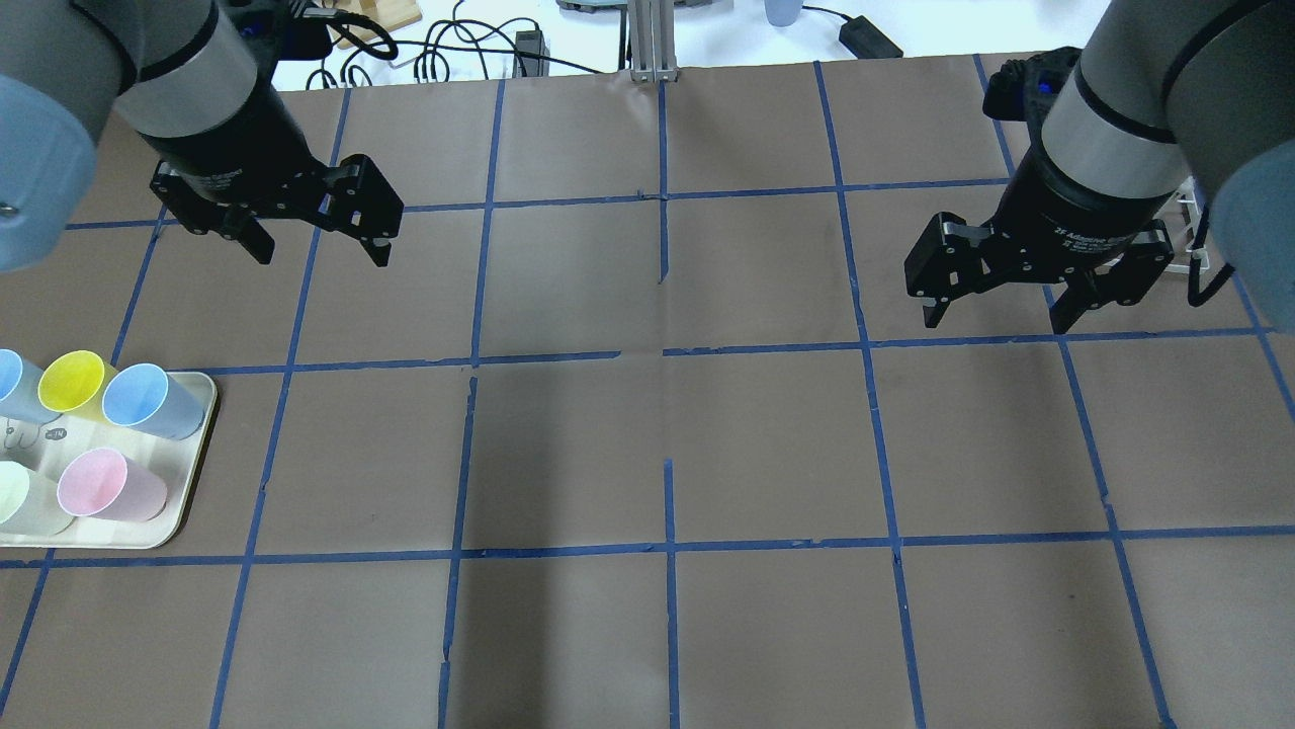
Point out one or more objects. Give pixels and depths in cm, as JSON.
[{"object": "yellow plastic cup", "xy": [73, 381], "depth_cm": 85.9}, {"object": "aluminium frame post", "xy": [653, 22], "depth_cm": 97.3}, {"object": "blue cup on bench", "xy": [781, 13], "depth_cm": 119.0}]
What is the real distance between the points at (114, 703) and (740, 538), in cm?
68.8
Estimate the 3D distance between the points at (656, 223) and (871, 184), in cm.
30.1
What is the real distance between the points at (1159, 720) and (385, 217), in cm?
84.2
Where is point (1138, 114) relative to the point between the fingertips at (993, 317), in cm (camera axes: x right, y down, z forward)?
-3.6, -7.7, -21.0
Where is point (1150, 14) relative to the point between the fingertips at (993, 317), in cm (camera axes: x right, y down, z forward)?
-5.3, -10.7, -24.1
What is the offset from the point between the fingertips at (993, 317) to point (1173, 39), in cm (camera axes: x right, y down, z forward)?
-5.3, -9.1, -25.4
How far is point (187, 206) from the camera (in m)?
0.48
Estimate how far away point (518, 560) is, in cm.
78.8
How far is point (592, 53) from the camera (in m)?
1.22
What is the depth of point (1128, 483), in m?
0.79
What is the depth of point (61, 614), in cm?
79.3
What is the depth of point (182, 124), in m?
0.37
